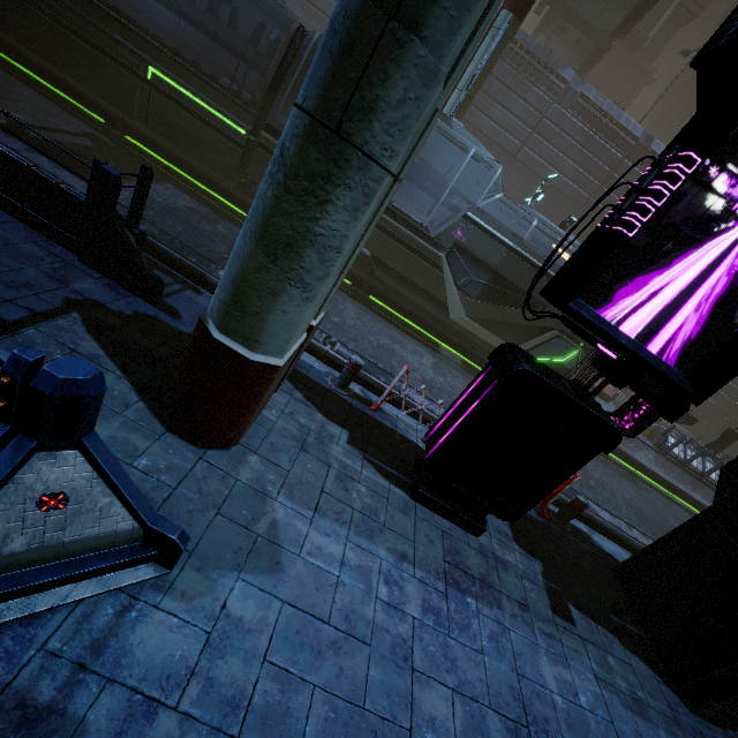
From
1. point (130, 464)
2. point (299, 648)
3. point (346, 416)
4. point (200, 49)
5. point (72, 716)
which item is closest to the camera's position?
point (72, 716)

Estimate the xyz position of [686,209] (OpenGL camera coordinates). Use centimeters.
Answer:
(279, 140, -324)

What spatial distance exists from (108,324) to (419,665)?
4728mm

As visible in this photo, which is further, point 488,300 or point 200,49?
point 200,49

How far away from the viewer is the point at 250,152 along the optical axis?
12.1 m

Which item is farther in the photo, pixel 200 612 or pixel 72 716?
pixel 200 612

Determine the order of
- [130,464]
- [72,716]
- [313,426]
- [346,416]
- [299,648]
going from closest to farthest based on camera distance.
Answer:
[72,716]
[299,648]
[130,464]
[313,426]
[346,416]

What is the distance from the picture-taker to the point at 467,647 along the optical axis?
3576mm

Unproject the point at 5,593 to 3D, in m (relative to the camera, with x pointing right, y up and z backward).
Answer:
(-2.02, -1.25, -2.05)

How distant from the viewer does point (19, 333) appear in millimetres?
3525

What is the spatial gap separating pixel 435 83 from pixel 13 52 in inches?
704

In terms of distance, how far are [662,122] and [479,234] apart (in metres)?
56.7

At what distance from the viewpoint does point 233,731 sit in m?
2.24

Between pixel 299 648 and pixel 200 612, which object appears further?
pixel 299 648

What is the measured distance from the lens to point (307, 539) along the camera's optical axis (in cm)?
353

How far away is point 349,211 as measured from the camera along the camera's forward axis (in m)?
2.64

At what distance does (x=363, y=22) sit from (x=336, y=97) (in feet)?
1.28

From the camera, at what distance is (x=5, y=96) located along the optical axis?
408 inches

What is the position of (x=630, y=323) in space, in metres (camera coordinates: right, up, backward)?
(2.63, 0.46, -3.71)

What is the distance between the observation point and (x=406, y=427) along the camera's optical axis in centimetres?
618

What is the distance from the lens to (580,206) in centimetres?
2614

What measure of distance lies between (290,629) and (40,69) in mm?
18386

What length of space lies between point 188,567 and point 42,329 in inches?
113
